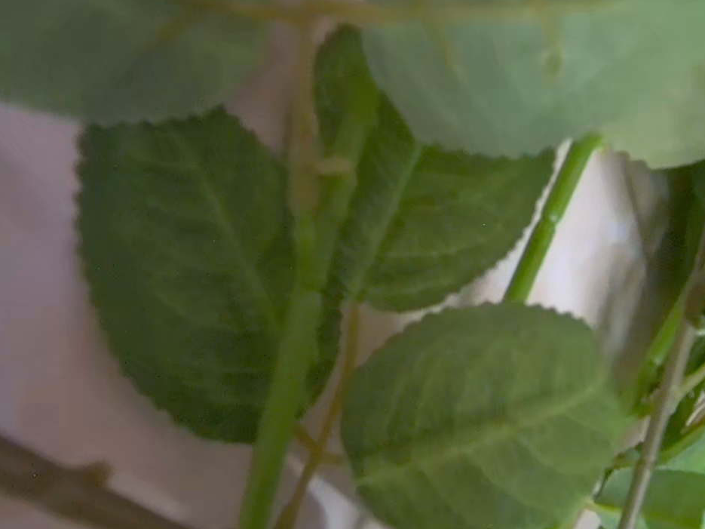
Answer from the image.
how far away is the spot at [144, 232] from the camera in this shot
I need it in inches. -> 2.8 in, roughly.
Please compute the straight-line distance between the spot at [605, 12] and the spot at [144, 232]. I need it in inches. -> Looks like 2.7 in.
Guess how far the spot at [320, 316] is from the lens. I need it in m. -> Maybe 0.080 m.
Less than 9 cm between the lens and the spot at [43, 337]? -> Yes.
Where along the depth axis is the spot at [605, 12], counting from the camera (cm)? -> The spot at [605, 12] sits about 7.0 cm away.
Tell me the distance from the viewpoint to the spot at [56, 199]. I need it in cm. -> It's about 6.7 cm away.
